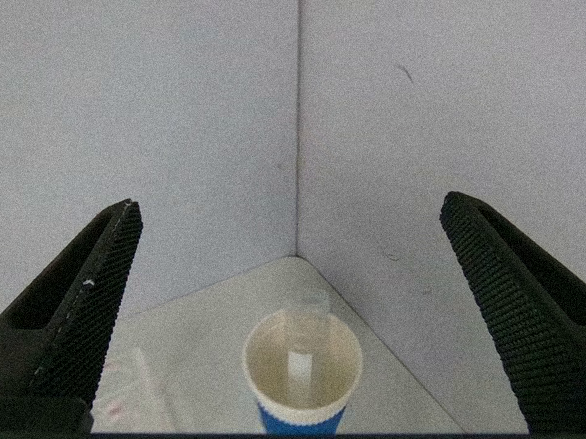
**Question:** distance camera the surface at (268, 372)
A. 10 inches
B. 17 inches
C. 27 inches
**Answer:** A.

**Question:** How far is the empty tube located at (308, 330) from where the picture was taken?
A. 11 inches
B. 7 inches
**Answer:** A.

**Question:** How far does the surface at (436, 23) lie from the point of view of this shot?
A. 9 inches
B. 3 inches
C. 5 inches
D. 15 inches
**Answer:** A.

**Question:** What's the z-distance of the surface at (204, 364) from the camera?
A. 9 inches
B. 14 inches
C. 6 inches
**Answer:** B.

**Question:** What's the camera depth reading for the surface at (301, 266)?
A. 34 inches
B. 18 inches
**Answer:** B.

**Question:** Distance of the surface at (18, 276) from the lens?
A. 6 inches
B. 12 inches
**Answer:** B.

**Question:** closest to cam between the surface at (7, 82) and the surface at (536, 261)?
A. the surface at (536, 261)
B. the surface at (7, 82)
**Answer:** A.

